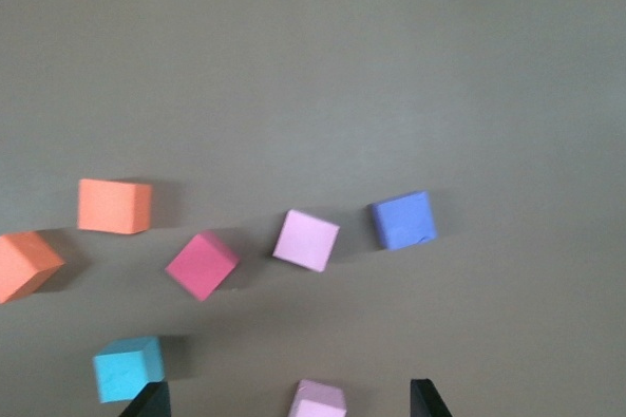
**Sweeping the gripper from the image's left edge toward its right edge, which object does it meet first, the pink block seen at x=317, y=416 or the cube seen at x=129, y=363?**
the cube

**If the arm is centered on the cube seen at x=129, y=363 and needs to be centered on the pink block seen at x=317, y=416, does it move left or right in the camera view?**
right

